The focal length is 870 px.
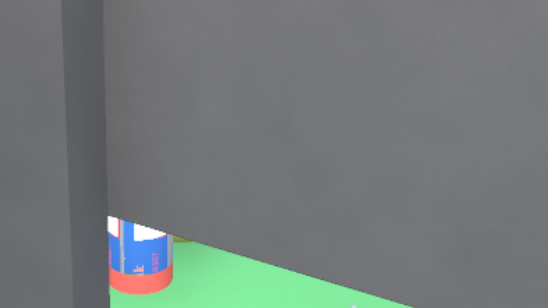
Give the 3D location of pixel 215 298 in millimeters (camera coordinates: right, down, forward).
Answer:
(-40, 98, 588)

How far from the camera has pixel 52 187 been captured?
351mm

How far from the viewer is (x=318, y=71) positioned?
0.308m

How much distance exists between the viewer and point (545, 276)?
294 mm

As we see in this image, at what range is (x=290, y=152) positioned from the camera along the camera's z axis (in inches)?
12.77

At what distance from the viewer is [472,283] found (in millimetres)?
307

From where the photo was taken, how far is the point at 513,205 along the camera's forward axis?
0.291 m

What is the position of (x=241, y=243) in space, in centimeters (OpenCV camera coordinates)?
(-1.3, 3.6, 34.9)

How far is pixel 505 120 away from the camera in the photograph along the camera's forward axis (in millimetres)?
283

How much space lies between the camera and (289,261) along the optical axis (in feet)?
1.117

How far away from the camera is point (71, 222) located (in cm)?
35.3
